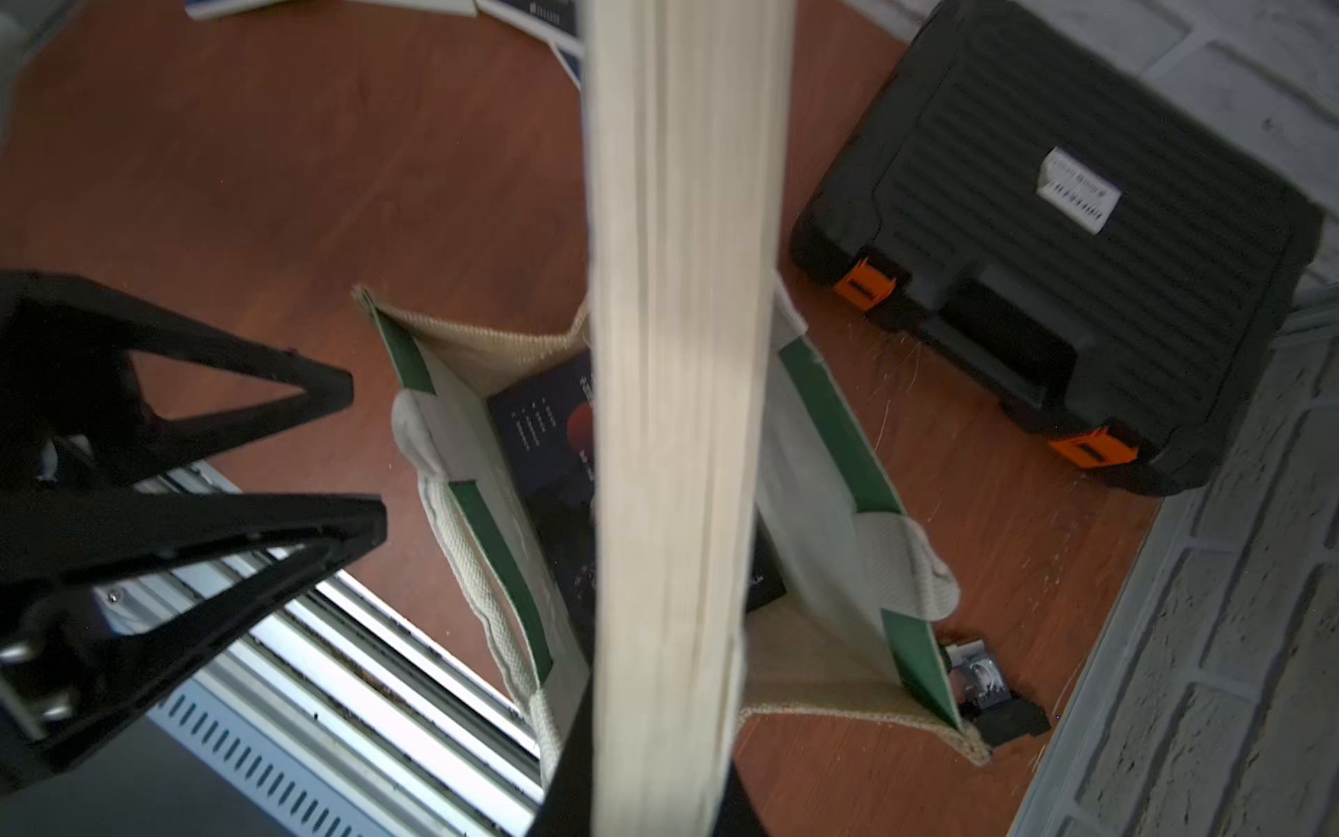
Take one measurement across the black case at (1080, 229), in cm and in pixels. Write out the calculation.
Real size ≈ 27.7 cm
Edges: (980, 384), (1165, 98)
Apparent size = √((1165 − 980)² + (384 − 98)²) = 341 px
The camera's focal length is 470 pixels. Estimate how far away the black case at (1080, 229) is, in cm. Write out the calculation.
Distance = focal length × real size ÷ apparent size = 470 × 27.7 ÷ 341 = 38.2 cm
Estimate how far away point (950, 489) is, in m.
0.42
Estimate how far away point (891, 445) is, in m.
0.42
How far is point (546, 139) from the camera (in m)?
0.44
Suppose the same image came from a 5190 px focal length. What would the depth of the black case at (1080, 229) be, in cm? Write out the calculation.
Distance = focal length × real size ÷ apparent size = 5190 × 27.7 ÷ 341 = 421.6 cm
